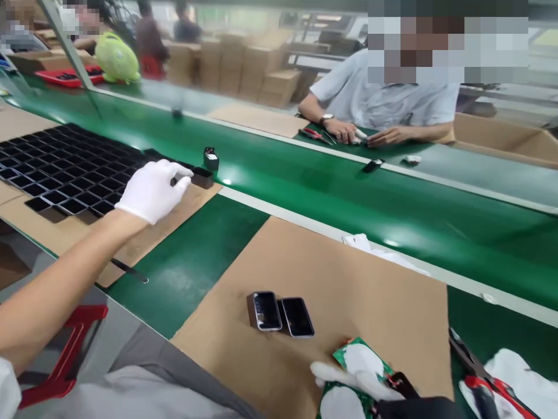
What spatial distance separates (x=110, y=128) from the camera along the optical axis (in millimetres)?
924

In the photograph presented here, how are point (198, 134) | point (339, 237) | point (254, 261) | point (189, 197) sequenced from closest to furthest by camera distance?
point (254, 261), point (189, 197), point (339, 237), point (198, 134)

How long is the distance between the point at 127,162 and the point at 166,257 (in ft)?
1.125

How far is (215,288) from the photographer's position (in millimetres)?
313

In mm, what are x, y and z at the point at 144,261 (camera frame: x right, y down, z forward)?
(-240, 128, 302)

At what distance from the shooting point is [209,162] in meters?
0.521

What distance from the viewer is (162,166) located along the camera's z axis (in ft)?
0.851

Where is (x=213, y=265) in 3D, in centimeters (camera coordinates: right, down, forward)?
(-11.7, 13.8, 33.8)

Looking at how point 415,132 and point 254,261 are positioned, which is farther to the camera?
point 415,132

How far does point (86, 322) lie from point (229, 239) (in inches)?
35.56

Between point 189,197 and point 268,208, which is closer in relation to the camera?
point 189,197

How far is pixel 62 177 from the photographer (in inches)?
12.25

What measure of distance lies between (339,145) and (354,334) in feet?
2.506

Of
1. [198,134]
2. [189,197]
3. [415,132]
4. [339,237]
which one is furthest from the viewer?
[415,132]

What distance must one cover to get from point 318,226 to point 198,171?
0.329m

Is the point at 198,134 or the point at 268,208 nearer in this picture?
the point at 268,208

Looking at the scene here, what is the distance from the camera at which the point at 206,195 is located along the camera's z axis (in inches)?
17.84

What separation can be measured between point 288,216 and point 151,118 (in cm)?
91.2

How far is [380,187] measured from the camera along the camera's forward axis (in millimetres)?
726

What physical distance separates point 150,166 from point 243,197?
0.259 meters

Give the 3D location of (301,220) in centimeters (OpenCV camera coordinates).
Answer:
(4.6, 3.3, 47.6)

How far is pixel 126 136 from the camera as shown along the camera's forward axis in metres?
0.906

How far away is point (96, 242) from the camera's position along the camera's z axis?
19.6 centimetres
